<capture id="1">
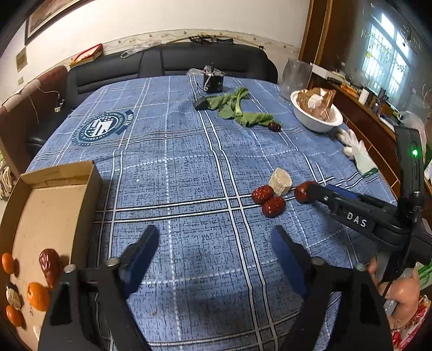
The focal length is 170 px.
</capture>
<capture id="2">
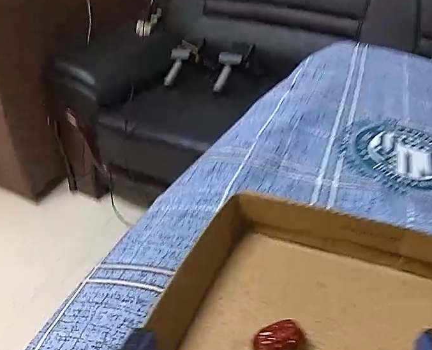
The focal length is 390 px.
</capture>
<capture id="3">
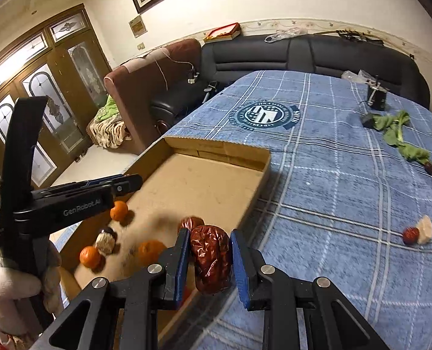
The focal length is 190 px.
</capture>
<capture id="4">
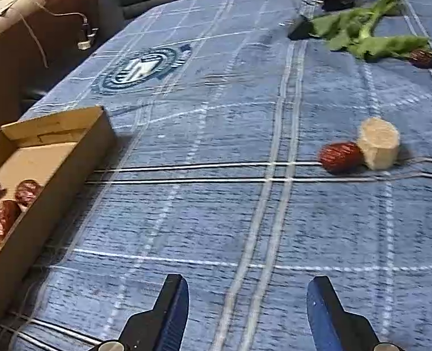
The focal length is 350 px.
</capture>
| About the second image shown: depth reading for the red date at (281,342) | 202 millimetres |
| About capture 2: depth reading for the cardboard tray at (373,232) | 255 millimetres |
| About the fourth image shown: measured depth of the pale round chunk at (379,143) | 212 millimetres |
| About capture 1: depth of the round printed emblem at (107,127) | 283 millimetres |
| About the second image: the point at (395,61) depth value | 577 millimetres |
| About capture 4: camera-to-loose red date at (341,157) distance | 220 millimetres |
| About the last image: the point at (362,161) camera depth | 222 millimetres |
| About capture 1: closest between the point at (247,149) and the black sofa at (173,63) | the point at (247,149) |
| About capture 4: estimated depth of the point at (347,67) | 316 millimetres |
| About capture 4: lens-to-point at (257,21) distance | 495 millimetres |
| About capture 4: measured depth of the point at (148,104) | 381 millimetres |
